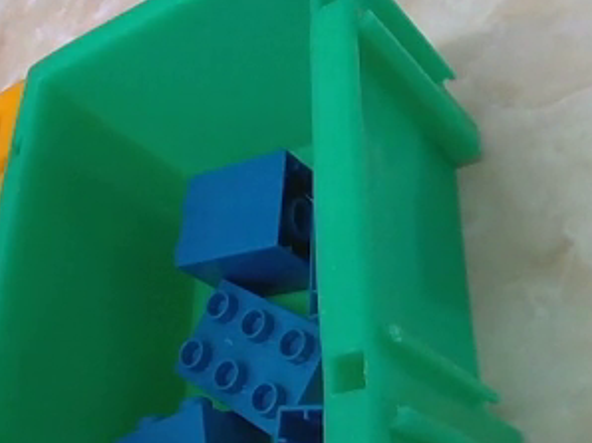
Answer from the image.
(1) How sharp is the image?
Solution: Slightly soft and blurry
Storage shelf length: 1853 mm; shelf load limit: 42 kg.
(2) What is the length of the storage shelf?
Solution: 1853 mm
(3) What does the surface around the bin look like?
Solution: It is a pale, cream-coloured surface with a mottled look.
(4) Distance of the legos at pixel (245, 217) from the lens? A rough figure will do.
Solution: about 23 centimetres
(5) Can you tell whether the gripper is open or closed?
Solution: No, the gripper isn't visible
